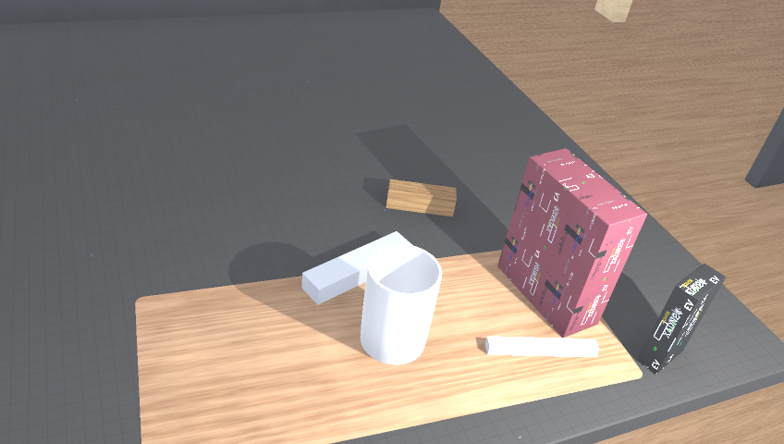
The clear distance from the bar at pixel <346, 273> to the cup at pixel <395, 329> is 4.9 cm.
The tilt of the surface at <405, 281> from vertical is 1 deg.
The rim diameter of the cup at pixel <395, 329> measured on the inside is 6.7 cm.
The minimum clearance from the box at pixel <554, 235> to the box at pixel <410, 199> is 10.4 cm.
